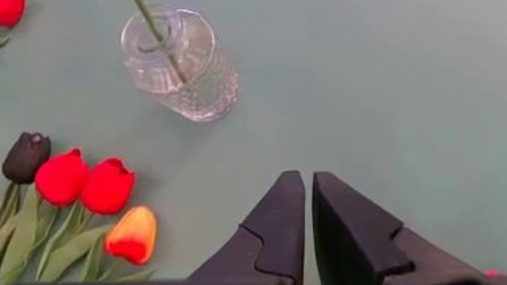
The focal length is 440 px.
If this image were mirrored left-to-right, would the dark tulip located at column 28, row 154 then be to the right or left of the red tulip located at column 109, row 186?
right
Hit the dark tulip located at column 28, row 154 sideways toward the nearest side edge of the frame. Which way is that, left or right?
left
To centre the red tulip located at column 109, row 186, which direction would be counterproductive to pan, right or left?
right
